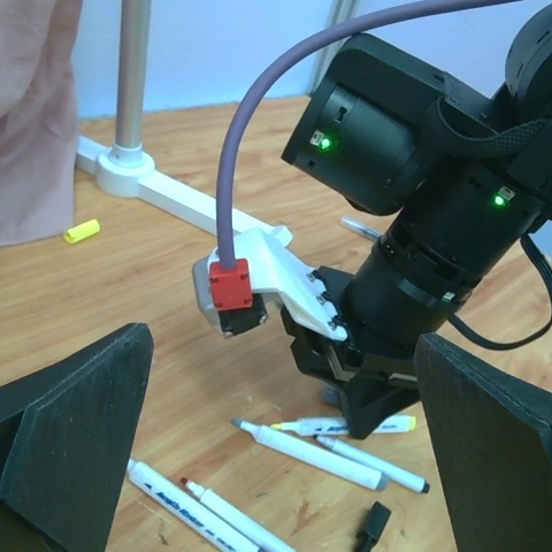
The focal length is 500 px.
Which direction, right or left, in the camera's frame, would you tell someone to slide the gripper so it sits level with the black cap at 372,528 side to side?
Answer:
Right
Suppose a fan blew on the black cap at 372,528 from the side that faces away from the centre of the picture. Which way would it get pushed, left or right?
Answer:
Left
